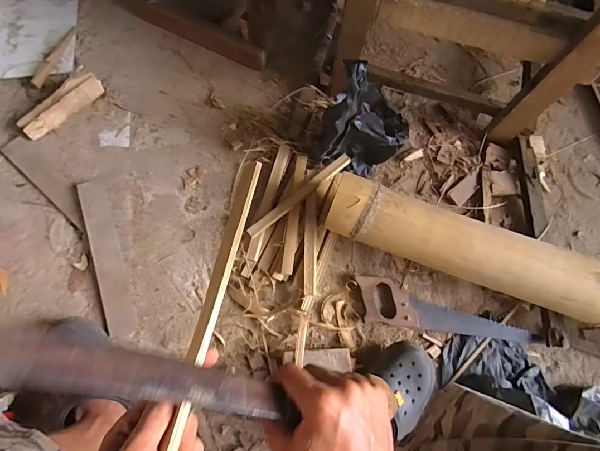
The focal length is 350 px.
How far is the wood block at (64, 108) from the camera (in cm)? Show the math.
Edge pixels: (23, 132), (96, 77)
True span ≈ 21.2 cm
Span in the image = √((96 - 23)² + (132 - 77)²) = 91 px
Depth = focal length · true span / span in the image = 350 · 21.2 / 91 = 81.5 cm
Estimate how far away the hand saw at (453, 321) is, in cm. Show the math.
Edge pixels: (362, 299), (545, 340)
True span ≈ 38.3 cm
Span in the image = √((545 - 362)² + (340 - 299)²) = 188 px
Depth = focal length · true span / span in the image = 350 · 38.3 / 188 = 71.3 cm
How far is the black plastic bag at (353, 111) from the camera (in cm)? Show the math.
Edge pixels: (360, 59), (321, 162)
True span ≈ 22.2 cm
Span in the image = √((360 - 321)² + (162 - 59)²) = 110 px
Depth = focal length · true span / span in the image = 350 · 22.2 / 110 = 70.6 cm
